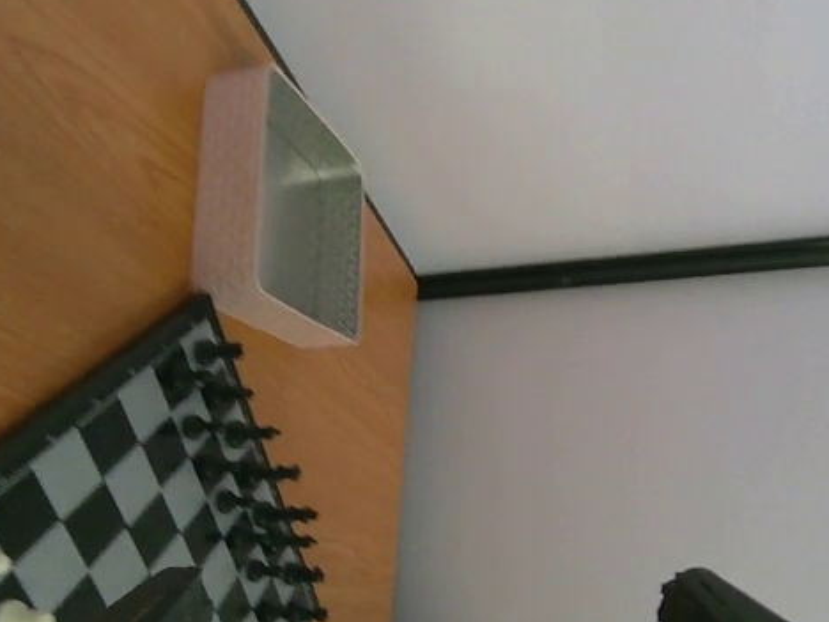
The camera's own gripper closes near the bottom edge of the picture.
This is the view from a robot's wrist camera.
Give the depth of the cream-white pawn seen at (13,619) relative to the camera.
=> 29 centimetres
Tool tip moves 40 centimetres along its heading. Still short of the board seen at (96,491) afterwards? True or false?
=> false
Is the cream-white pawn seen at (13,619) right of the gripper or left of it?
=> left
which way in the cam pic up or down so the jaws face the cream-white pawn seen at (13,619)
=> down
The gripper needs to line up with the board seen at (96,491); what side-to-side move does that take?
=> 17 centimetres to the left
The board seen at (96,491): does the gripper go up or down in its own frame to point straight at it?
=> down
